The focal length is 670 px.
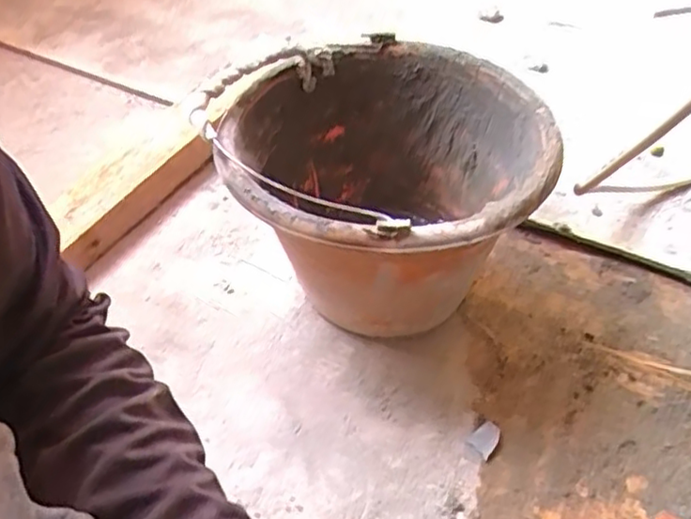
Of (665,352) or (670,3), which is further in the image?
(670,3)

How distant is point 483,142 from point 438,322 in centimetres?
16.6

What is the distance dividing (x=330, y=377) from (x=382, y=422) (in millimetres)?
60

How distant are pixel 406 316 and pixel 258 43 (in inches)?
20.34

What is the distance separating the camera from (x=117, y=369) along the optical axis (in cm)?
29.4

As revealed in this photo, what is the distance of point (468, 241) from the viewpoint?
1.449 feet

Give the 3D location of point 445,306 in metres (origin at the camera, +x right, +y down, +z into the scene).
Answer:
(0.086, 0.041, 0.577)

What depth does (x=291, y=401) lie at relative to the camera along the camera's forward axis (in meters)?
0.56

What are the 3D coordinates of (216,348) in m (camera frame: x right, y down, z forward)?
(-0.112, 0.077, 0.582)

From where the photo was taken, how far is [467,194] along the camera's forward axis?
2.096 feet

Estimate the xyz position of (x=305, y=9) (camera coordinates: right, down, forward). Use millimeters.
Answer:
(-59, -370, 1000)

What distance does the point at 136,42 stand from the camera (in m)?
0.89

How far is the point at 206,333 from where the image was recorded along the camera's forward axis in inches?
23.34

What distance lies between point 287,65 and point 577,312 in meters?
0.34

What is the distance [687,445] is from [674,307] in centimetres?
14.3

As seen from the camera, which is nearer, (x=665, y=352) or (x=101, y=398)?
(x=101, y=398)

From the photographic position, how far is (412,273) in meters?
0.51

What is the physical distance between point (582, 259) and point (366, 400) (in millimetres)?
270

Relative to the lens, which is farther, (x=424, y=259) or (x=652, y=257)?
(x=652, y=257)

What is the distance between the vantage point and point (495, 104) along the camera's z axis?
0.58m

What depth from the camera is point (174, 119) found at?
78.6 cm

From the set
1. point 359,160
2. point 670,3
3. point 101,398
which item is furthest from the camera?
point 670,3

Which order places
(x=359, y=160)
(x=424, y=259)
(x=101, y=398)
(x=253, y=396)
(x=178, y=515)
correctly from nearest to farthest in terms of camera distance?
(x=178, y=515) < (x=101, y=398) < (x=424, y=259) < (x=253, y=396) < (x=359, y=160)
